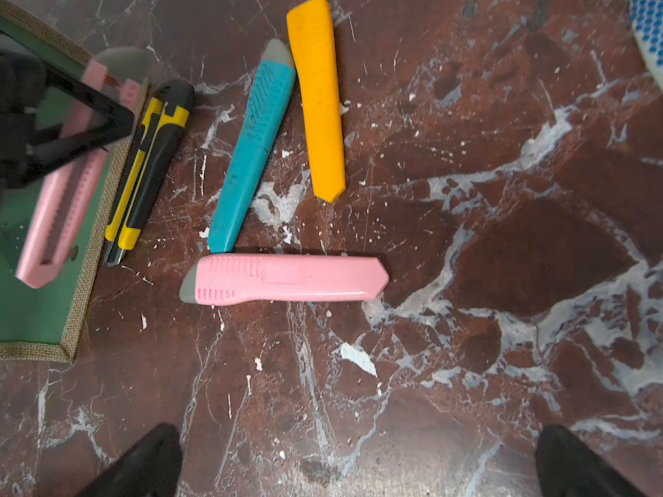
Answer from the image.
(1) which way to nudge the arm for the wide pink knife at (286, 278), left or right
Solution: Left, that's it.
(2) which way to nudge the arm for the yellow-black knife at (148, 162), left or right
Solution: Left, that's it.
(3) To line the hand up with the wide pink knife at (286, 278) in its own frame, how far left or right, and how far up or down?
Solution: Move 4.7 cm to the left and 4.3 cm down.
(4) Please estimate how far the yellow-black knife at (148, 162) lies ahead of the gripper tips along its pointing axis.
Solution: Still 23.1 cm.
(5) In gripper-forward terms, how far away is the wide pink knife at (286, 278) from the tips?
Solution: Approximately 13.9 cm.
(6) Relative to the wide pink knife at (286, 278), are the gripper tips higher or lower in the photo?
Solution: In the photo, the gripper tips appear lower than the wide pink knife at (286, 278).
